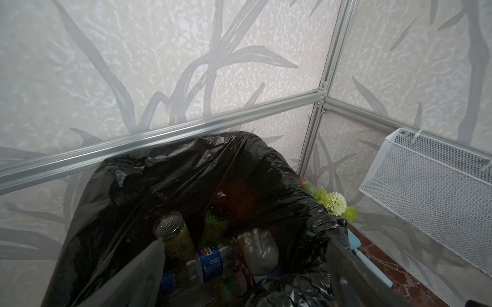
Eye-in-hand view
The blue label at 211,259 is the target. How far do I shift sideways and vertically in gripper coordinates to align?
To line the gripper up with the blue label at 211,259 in its own frame, it should move 2.5 inches to the left and 9.0 inches down.
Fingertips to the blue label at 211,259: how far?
Straight-line range from the fingertips to the blue label at 211,259: 11.0 inches.
